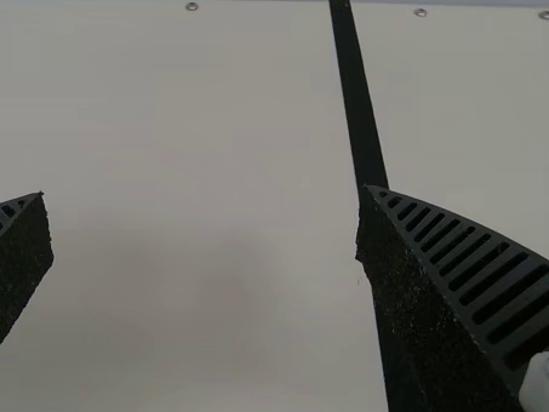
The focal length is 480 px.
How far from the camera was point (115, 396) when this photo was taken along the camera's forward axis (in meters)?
0.267

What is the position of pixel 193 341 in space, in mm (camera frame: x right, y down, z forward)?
(-51, 84, 292)

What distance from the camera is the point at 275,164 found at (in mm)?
391

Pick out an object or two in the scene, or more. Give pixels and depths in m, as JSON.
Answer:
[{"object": "black strip", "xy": [361, 99], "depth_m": 0.449}]

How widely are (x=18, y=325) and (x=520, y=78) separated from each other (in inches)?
19.34

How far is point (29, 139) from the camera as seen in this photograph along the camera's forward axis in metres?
0.389

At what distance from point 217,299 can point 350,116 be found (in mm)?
214

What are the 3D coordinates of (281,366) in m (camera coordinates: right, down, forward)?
(0.004, 0.097, 0.287)

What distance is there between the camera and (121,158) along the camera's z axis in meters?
0.383

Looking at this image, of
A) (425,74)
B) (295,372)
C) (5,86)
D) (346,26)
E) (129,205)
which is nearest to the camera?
(295,372)

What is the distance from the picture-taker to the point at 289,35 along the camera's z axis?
1.669ft

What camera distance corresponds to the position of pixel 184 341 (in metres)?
0.292

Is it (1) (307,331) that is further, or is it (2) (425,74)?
(2) (425,74)

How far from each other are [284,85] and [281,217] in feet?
0.517

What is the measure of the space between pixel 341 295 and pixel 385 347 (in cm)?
4.3

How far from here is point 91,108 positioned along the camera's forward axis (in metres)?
0.419

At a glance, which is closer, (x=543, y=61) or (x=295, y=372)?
(x=295, y=372)

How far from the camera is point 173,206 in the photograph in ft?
1.167
